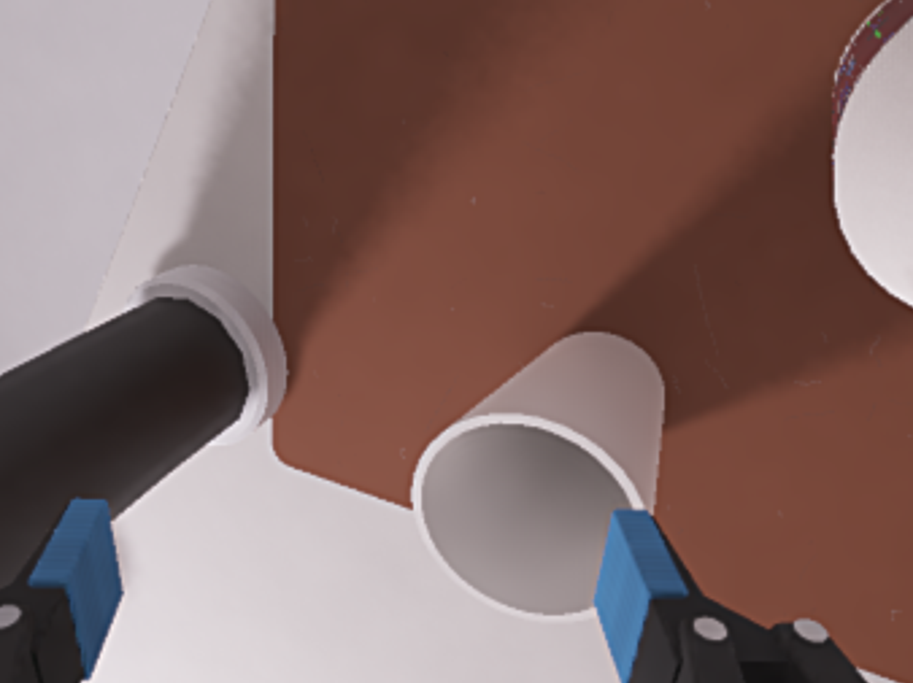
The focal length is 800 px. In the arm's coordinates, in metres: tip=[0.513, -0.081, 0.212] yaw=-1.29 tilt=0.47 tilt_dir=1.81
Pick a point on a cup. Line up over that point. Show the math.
Cup: pixel (538, 484)
Where the gripper would land: (591, 270)
Offset right in the picture ~ 0.001 m
Offset up in the picture ~ -0.074 m
Picture right, in the arm's axes = (cos(yaw), sin(yaw)) = (cos(-1.29), sin(-1.29)) = (0.277, -0.961)
Picture up, in the arm's axes = (-sin(yaw), cos(yaw)) = (0.961, 0.277)
Move = offset right * picture right + offset up * picture up = 0.001 * (0.277, -0.961) + (-0.074) * (0.961, 0.277) = (-0.071, -0.021) m
New position = tip + move = (0.513, -0.081) + (-0.071, -0.021) = (0.442, -0.102) m
Distance to move = sqrt((-0.071)**2 + (-0.021)**2) = 0.074 m
Lined up before the move (within 0.02 m)? 0.074 >= 0.02, so no
